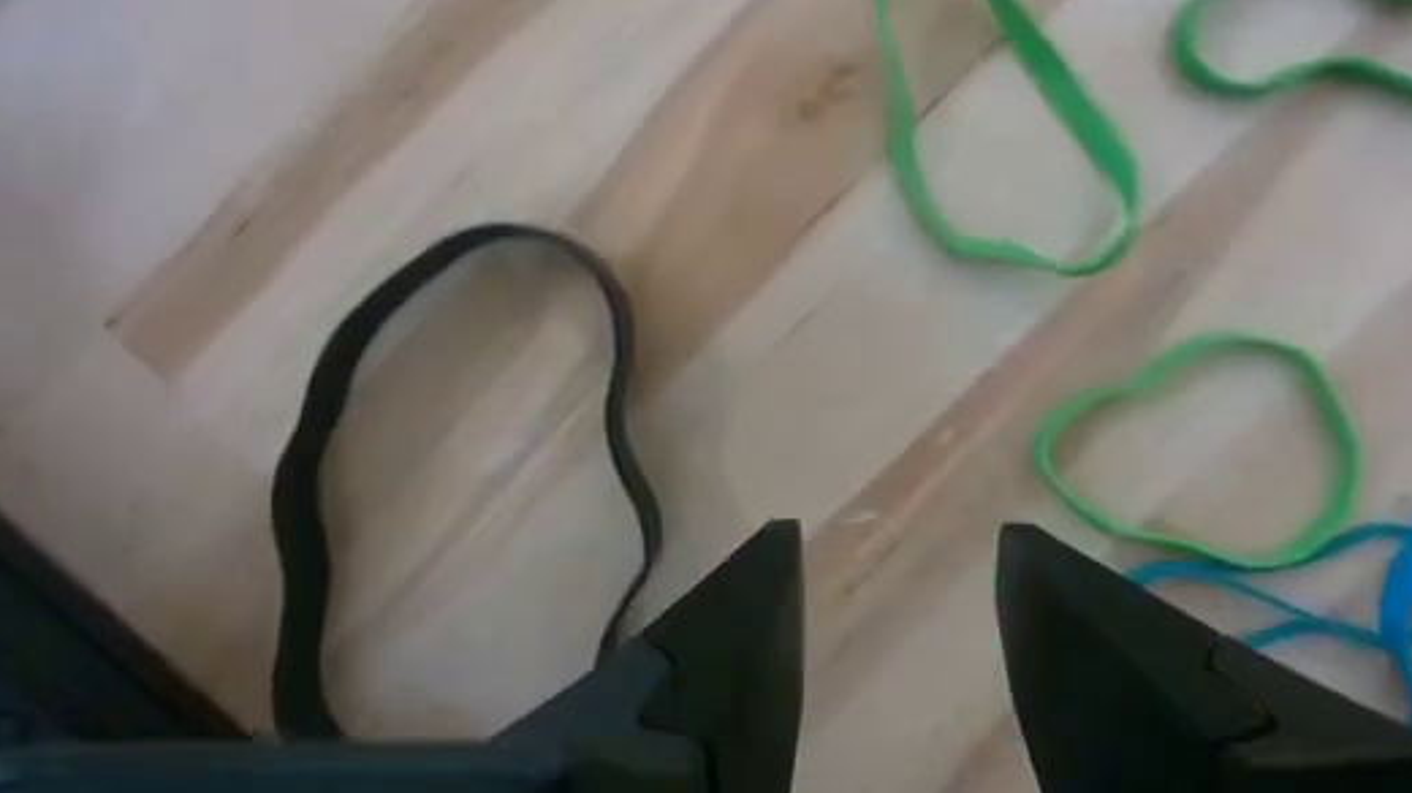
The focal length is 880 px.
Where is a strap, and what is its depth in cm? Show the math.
Pixel: (1038, 55)
Endpoints: (899, 185), (1066, 64)
Size in the image = √((1066 - 899)² + (185 - 64)²) = 206 px
Real size ≈ 4.0 cm
Distance = focal length × real size / size in the image = 880 × 4.0 / 206 = 17.1 cm
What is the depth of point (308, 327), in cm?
17.7
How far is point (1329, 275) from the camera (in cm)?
17.7
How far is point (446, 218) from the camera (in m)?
0.17
